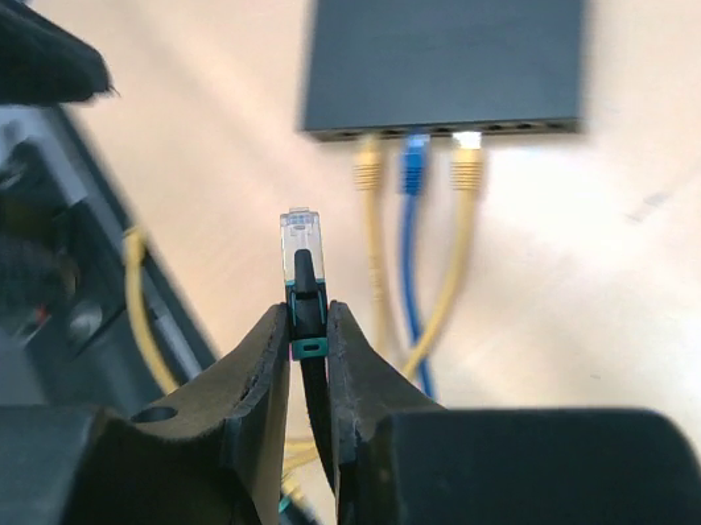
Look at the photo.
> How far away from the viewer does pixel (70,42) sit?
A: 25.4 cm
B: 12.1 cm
B
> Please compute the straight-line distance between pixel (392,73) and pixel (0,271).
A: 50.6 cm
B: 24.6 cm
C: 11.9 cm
B
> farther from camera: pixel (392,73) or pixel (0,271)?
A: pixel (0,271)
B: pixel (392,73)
B
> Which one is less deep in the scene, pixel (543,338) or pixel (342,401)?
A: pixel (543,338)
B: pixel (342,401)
B
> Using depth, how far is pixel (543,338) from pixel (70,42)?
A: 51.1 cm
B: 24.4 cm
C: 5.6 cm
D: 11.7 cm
B
